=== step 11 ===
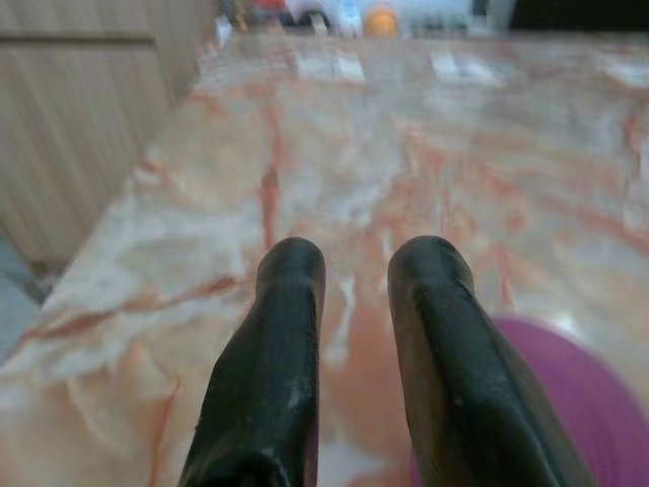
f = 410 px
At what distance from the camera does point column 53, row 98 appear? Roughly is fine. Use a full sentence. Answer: Point column 53, row 98 lies at roughly 34 inches from the camera.
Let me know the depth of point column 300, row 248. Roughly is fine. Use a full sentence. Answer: Point column 300, row 248 appears at a camera distance of 4 inches.
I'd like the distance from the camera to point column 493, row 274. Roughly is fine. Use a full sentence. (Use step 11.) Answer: Seen from the camera, point column 493, row 274 lies at a depth of 12 inches.
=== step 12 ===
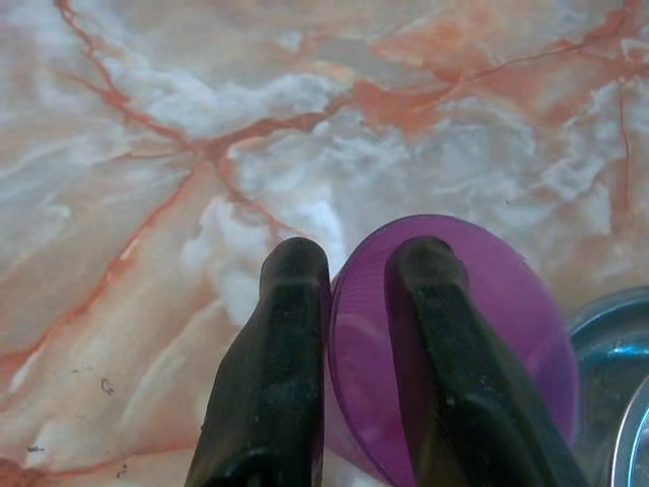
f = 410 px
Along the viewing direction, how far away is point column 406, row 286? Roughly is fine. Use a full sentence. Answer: The camera is separated from point column 406, row 286 by 3 inches.
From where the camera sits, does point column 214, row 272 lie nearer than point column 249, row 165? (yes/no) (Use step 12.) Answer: Yes
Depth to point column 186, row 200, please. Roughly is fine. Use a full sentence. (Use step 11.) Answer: Point column 186, row 200 lies at roughly 14 inches from the camera.
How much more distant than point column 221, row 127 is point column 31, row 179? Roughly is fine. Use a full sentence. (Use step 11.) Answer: Seen from the camera, point column 31, row 179 lies further off than point column 221, row 127 by about 21 inches.
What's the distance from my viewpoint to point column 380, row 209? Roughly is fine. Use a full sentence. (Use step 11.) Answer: Relative to the camera, point column 380, row 209 sits at a depth of 14 inches.
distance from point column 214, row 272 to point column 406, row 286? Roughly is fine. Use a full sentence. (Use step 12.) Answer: The direct distance between point column 214, row 272 and point column 406, row 286 works out to 5 inches.
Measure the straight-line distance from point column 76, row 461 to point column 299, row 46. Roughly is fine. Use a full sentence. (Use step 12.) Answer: Point column 299, row 46 lies at a distance from point column 76, row 461 of about 11 inches.
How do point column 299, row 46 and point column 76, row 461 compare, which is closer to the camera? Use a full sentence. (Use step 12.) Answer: Between point column 299, row 46 and point column 76, row 461, the lens is nearest to point column 76, row 461.
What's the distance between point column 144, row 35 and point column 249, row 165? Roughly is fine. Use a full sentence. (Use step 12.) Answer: The distance separating point column 144, row 35 and point column 249, row 165 is roughly 6 inches.
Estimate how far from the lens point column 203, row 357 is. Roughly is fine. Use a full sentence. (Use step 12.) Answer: The photo places point column 203, row 357 at a depth of 7 inches.
